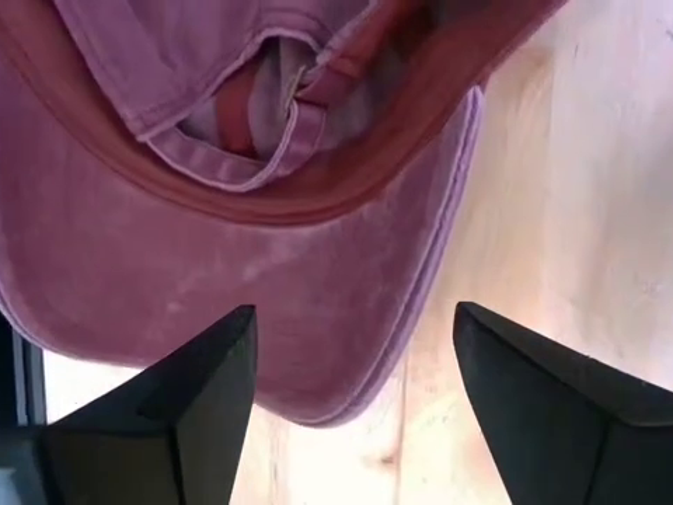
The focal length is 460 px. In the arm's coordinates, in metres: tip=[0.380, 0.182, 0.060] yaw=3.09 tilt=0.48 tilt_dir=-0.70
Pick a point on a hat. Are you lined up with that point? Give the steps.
Hat: at (216, 145)
Spot straight below the gripper: (393, 308)
Offset right in the picture ≈ -0.073 m
Offset up in the picture ≈ 0.054 m
Picture right, in the arm's axes = (cos(yaw), sin(yaw)) = (cos(3.09), sin(3.09)) = (-0.999, 0.052)
Picture up, in the arm's axes = (-sin(yaw), cos(yaw)) = (-0.052, -0.999)
Move = offset right * picture right + offset up * picture up = -0.073 * (-0.999, 0.052) + 0.054 * (-0.052, -0.999) = (0.070, -0.058) m
Target = tip + move = (0.380, 0.182) + (0.070, -0.058) = (0.450, 0.124) m
Distance to move = sqrt(0.070^2 + (-0.058)^2) = 0.091 m
Lined up (within 0.02 m)? 0.091 >= 0.02, so no
